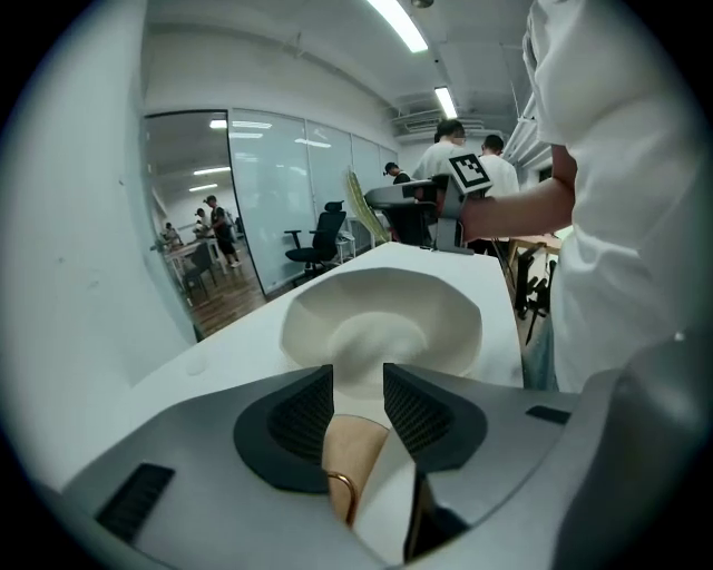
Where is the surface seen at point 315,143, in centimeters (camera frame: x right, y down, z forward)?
(-63.7, -214.8, 209.7)

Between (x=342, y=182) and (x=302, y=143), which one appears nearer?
(x=302, y=143)

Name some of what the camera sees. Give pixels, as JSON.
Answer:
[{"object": "metal ring", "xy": [339, 491]}]

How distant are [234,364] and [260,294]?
7.341ft

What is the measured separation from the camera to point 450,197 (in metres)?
0.197

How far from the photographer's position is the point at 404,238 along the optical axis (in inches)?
10.77

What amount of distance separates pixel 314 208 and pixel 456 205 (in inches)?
102.90

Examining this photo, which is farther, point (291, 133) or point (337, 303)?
point (291, 133)

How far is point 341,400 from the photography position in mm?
218

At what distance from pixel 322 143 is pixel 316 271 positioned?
2062mm

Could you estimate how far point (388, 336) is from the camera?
1.062 ft

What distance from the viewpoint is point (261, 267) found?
2005 mm

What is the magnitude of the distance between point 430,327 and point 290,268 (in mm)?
2359

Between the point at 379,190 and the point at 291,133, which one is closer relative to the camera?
the point at 379,190

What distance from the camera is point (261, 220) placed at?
1.854 m

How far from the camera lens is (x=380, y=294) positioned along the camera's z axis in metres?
0.382

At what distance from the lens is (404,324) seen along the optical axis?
344mm

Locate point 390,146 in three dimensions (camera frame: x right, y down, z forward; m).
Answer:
(0.850, -3.530, 3.592)
